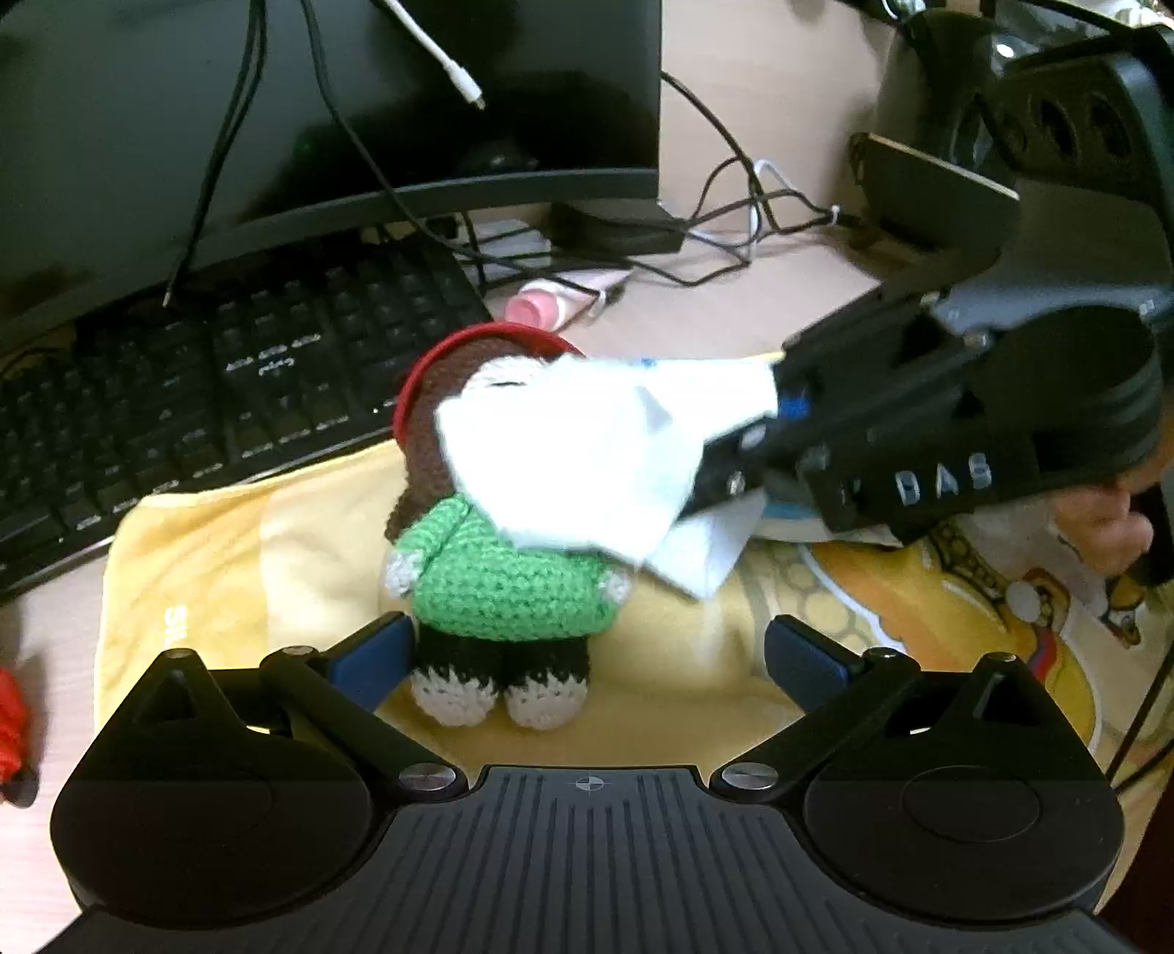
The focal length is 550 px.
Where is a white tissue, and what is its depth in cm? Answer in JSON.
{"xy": [588, 456], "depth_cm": 14.5}
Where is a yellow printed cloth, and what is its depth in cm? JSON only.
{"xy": [243, 558], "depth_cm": 18.8}
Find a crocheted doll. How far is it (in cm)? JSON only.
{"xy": [507, 580], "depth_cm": 13.8}
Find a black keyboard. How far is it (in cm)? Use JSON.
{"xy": [221, 397], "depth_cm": 21.5}
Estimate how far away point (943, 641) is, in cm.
17.7
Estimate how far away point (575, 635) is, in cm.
14.7
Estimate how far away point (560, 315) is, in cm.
31.5
